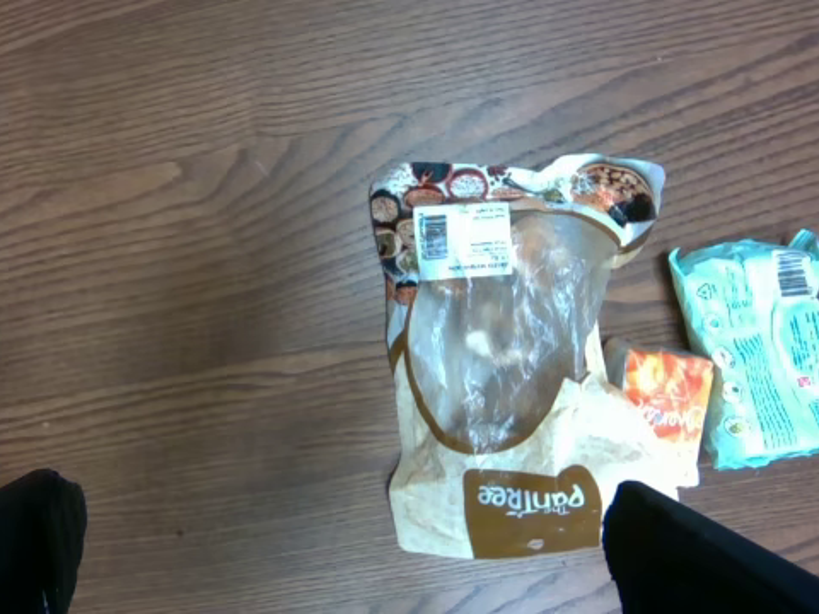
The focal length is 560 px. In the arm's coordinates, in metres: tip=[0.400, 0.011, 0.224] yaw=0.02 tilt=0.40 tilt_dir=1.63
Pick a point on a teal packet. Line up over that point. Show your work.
Teal packet: pixel (748, 282)
Spot straight below the gripper: (344, 345)
Gap right in the picture ~ 0.218 m
Gap up in the picture ~ 0.039 m
Picture right, in the arm's axes = (cos(yaw), sin(yaw)) = (cos(0.02), sin(0.02)) = (1.000, 0.020)
Picture up, in the arm's axes = (-sin(yaw), cos(yaw)) = (-0.020, 1.000)
Move = gap right * picture right + gap up * picture up = 0.218 * (1.000, 0.020) + 0.039 * (-0.020, 1.000) = (0.217, 0.043) m
New position = tip + move = (0.400, 0.011) + (0.217, 0.043) = (0.617, 0.054) m
Distance to move = sqrt(0.217**2 + 0.043**2) = 0.221 m
Lined up already (within 0.02 m)? 0.221 >= 0.02, so no
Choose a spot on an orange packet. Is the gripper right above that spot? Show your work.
Orange packet: pixel (664, 377)
Spot straight below the gripper: (344, 345)
Gap right in the picture ~ 0.171 m
Gap up in the picture ~ -0.012 m
Picture right, in the arm's axes = (cos(yaw), sin(yaw)) = (cos(0.02), sin(0.02)) = (1.000, 0.020)
Picture up, in the arm's axes = (-sin(yaw), cos(yaw)) = (-0.020, 1.000)
Move = gap right * picture right + gap up * picture up = 0.171 * (1.000, 0.020) + (-0.012) * (-0.020, 1.000) = (0.171, -0.009) m
New position = tip + move = (0.400, 0.011) + (0.171, -0.009) = (0.571, 0.002) m
Distance to move = sqrt(0.171**2 + (-0.009)**2) = 0.171 m
Lined up (within 0.02 m)? 0.171 >= 0.02, so no
